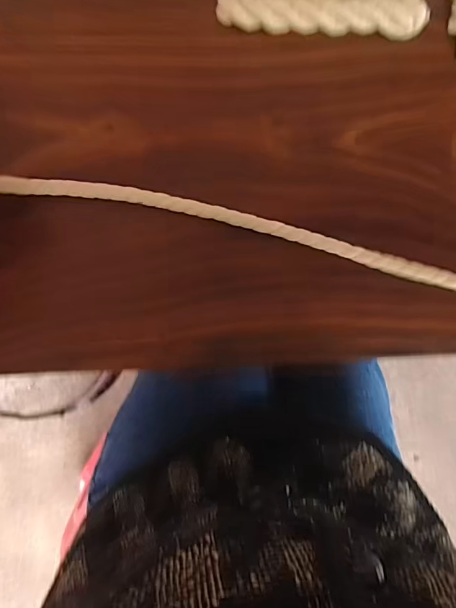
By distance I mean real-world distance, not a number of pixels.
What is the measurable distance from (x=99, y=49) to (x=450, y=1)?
0.924 feet

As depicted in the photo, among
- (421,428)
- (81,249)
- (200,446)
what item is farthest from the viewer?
(421,428)

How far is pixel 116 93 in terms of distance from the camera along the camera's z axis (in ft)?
1.141

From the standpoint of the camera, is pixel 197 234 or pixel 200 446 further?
pixel 200 446

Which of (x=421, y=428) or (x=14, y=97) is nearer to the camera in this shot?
(x=14, y=97)

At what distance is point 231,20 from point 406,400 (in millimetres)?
1073

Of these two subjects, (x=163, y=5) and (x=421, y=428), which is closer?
(x=163, y=5)

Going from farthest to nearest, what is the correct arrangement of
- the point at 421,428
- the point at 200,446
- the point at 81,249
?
the point at 421,428 → the point at 200,446 → the point at 81,249

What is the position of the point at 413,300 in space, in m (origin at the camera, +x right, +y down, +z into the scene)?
(0.143, -0.002, 0.343)

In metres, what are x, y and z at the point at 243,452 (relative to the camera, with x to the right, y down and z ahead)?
(0.015, 0.138, 0.415)

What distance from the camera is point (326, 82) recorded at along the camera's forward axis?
1.160ft

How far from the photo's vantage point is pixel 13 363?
33.5cm

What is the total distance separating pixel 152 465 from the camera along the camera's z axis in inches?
17.55

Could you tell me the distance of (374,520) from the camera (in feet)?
1.266

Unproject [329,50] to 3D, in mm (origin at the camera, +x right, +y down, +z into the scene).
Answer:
(81, -203, 357)

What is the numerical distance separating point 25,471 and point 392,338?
3.429ft

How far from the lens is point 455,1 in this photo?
35.4cm

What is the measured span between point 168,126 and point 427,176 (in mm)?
211

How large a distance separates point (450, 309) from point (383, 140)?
0.473 feet

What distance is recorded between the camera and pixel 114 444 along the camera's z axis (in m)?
0.503

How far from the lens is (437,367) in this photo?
3.927 feet

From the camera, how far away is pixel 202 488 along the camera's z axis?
41.9 centimetres

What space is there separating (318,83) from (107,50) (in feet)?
0.552
